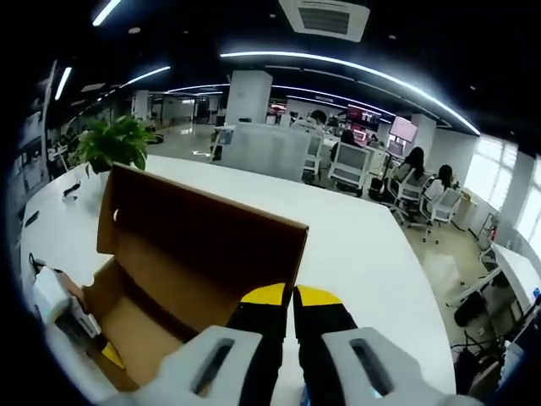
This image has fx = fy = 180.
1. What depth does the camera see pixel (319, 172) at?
259.3 cm
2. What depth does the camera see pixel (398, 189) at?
227.0 cm
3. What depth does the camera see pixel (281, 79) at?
431.9 cm
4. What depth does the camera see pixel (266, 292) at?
9.4 cm
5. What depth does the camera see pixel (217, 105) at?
454.0 cm
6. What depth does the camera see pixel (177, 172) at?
77.5 cm
